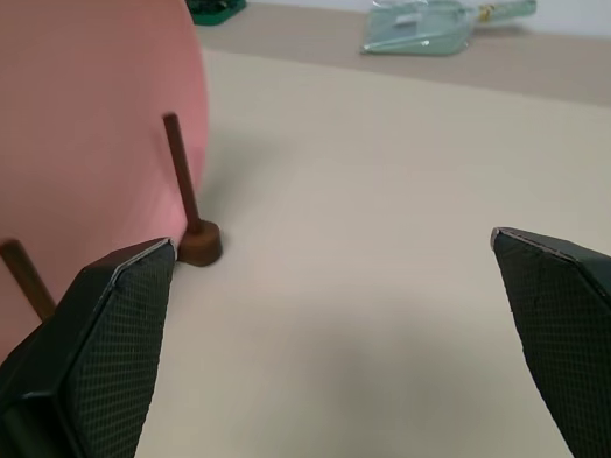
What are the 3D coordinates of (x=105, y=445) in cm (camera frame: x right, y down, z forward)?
(-2.8, 3.1, 6.5)

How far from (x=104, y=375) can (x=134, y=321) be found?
0.48 inches

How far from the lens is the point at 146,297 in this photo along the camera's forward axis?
0.268 ft

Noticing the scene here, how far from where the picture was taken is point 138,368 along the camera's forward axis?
0.08 m

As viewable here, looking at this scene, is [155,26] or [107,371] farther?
[155,26]

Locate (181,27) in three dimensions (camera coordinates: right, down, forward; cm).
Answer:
(-6.6, -10.7, 24.1)

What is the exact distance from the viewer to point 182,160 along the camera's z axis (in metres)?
0.24

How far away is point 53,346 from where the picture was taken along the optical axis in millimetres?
60

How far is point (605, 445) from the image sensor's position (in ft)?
0.22

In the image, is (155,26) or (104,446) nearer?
(104,446)

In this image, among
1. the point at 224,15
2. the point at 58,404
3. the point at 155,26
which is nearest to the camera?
the point at 58,404

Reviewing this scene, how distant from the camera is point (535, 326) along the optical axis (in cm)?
8.6

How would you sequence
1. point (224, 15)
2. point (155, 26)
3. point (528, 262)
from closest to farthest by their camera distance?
point (528, 262)
point (155, 26)
point (224, 15)

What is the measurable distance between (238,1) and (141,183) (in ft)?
1.83

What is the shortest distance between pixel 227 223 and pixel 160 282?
0.776 feet

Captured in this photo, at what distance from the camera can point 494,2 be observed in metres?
0.58

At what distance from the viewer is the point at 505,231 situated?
0.10 meters

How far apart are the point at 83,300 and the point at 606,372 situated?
0.08m

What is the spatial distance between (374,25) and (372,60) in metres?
0.10

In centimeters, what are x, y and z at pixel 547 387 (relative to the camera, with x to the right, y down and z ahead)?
(4.3, 2.8, 8.3)

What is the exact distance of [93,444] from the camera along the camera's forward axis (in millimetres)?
62

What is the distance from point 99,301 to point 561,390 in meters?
0.08

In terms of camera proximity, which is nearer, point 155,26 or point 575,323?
point 575,323
